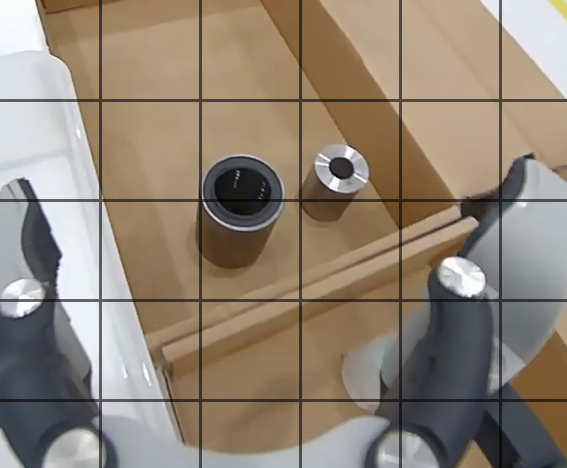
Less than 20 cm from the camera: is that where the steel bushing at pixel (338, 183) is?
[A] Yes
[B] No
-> B
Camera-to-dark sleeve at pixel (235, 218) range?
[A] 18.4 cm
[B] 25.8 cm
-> B
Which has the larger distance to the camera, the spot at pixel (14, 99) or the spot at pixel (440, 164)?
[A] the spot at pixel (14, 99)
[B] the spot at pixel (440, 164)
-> B
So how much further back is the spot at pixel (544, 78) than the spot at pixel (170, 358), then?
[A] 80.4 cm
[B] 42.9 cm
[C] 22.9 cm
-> C
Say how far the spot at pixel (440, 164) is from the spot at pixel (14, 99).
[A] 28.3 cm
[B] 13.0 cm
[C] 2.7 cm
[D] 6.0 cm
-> A
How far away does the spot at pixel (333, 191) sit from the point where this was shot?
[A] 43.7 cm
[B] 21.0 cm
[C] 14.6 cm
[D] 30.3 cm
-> D
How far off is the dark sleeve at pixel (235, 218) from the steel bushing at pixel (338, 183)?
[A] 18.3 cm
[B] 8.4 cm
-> B
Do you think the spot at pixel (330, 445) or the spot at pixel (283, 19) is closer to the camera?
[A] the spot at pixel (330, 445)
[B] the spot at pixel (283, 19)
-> A
